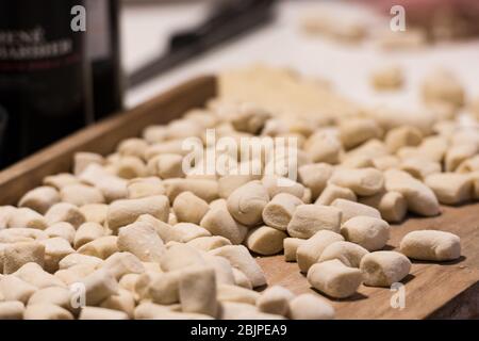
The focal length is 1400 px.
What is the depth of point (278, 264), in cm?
58.6
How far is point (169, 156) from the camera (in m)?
0.656
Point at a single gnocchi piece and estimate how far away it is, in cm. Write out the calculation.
Pixel: (431, 245)
Edge pixels: (400, 244), (460, 247)
Apparent size = sqrt((460 - 400)^2 + (247 - 244)^2) = 60 px
Real size ≈ 2.5 cm
Distance = focal length * real size / apparent size = 1400 * 2.5 / 60 = 58.3 cm
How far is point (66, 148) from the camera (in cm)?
69.7
